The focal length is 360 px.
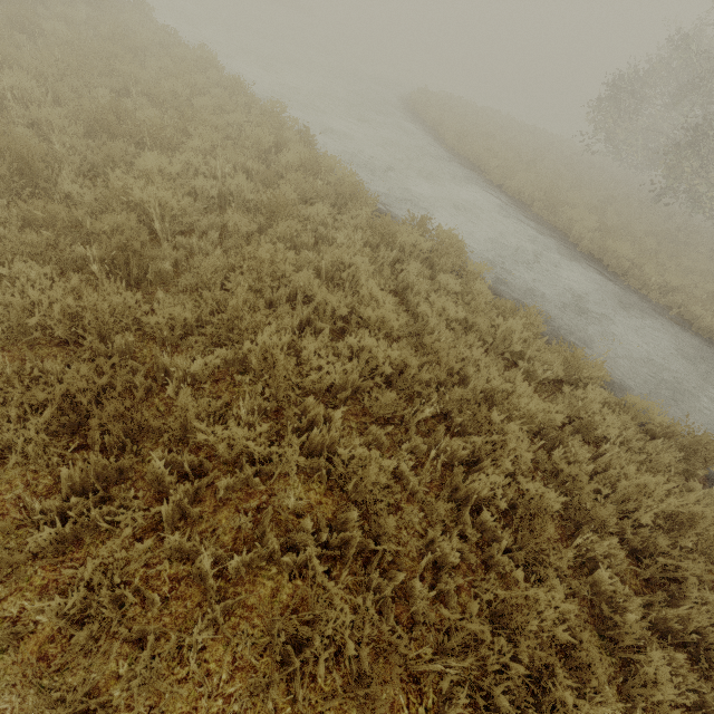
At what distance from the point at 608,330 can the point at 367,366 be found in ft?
21.8

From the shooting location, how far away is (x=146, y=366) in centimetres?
337

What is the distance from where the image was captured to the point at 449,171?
43.1ft

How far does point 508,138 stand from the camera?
1886 centimetres

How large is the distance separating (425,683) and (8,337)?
4453mm

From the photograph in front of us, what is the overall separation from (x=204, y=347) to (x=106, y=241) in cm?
151

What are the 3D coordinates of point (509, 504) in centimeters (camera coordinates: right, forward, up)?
(162, 379, -157)

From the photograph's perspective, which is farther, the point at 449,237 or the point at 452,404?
the point at 449,237

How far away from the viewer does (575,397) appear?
5363 mm

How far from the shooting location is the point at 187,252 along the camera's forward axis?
5.03 m

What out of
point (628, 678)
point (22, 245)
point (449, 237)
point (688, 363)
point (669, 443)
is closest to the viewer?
point (628, 678)

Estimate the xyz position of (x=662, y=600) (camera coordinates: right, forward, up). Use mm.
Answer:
(3067, 3588, -2450)

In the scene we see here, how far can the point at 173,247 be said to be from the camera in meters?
5.01

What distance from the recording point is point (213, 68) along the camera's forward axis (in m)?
10.3

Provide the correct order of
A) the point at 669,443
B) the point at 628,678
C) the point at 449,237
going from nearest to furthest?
the point at 628,678, the point at 669,443, the point at 449,237

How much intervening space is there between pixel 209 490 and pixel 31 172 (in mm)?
4832

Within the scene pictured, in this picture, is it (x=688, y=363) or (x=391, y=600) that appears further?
(x=688, y=363)

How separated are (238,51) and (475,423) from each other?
2049cm

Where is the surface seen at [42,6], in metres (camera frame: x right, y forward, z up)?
(-8.38, 9.52, 9.36)

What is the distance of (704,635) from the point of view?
3238 mm

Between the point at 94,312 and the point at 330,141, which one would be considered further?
the point at 330,141

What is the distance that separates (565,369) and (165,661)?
544 centimetres

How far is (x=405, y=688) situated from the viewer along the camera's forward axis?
251 cm
